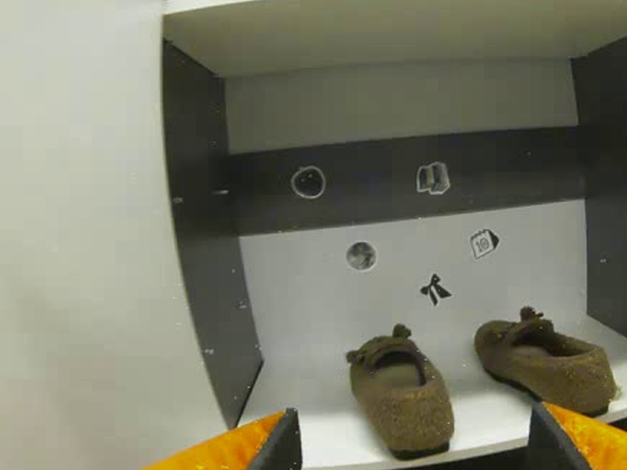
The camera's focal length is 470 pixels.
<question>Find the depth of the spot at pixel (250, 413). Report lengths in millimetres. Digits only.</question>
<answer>485</answer>
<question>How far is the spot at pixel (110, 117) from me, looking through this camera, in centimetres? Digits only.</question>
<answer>24.5</answer>
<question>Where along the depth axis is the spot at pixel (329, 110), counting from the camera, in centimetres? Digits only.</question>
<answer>56.1</answer>
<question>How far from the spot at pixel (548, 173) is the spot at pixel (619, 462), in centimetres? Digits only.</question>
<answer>55.7</answer>
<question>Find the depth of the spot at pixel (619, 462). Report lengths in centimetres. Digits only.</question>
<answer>9.1</answer>
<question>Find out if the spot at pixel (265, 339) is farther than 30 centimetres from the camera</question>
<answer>Yes.</answer>
